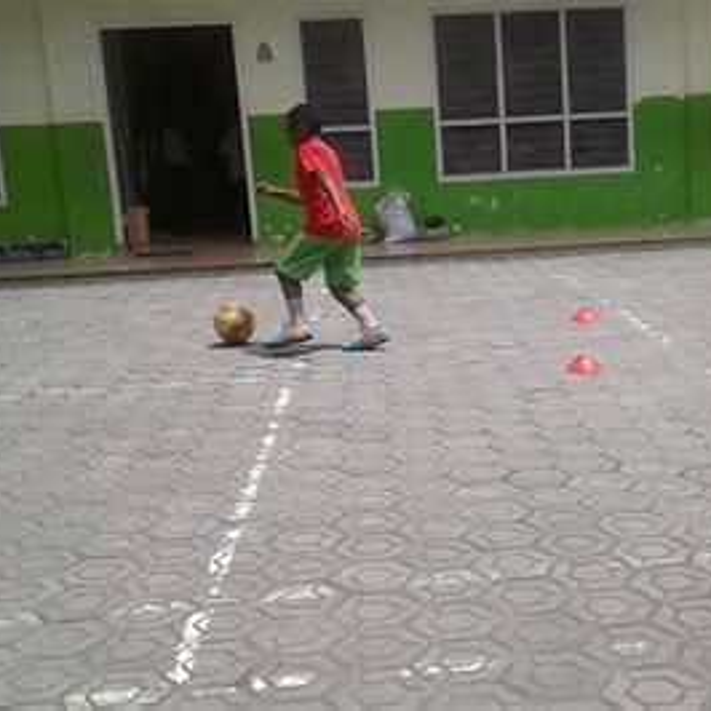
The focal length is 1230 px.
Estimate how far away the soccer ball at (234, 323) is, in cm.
861.7
